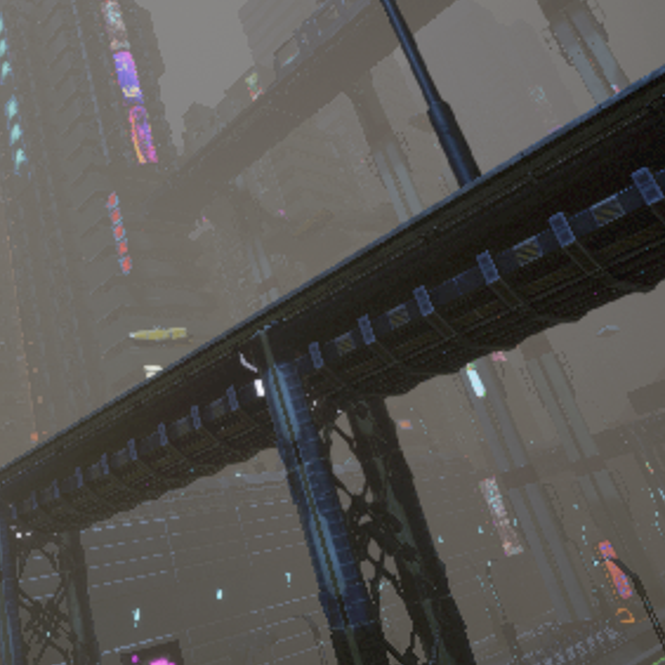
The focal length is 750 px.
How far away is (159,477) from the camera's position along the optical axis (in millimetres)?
19841

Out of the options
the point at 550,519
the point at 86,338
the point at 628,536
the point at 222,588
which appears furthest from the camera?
the point at 86,338

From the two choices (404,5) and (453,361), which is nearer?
(453,361)

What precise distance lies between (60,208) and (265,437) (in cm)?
6073

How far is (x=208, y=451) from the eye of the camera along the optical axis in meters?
18.8

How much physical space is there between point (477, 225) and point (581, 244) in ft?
5.35

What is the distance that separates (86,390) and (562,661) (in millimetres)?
39158

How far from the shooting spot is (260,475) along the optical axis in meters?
54.0

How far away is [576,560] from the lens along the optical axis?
261 ft

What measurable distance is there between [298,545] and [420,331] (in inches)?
1605

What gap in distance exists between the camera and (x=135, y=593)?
4195 cm

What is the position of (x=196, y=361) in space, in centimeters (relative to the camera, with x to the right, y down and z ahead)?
(-332, 66, 1795)

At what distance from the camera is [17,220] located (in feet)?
237

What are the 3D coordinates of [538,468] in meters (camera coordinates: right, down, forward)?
(16.72, 11.09, 72.07)

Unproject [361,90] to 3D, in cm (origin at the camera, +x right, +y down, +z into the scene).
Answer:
(211, -1987, 6144)

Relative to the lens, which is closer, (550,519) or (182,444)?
(182,444)

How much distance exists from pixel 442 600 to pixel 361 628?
2.64 meters

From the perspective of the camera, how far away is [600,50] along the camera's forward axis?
50.3 meters

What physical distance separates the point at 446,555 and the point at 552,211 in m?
55.7

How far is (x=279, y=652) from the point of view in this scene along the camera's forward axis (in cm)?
4813

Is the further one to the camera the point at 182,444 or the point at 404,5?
the point at 404,5

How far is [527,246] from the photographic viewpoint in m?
13.2

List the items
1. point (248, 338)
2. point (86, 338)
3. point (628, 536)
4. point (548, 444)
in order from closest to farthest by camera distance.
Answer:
point (248, 338)
point (628, 536)
point (86, 338)
point (548, 444)
